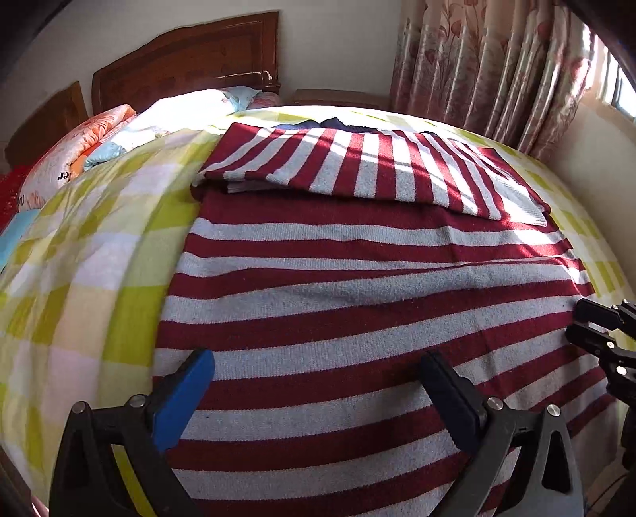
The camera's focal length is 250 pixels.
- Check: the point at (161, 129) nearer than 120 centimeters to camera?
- yes
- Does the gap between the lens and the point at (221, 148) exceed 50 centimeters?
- no
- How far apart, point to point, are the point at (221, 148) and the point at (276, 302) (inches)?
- ~7.6 inches
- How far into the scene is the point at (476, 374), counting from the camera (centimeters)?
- ~10.6 centimeters
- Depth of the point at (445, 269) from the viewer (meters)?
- ~0.127 meters
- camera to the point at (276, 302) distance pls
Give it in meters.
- ~0.127 meters
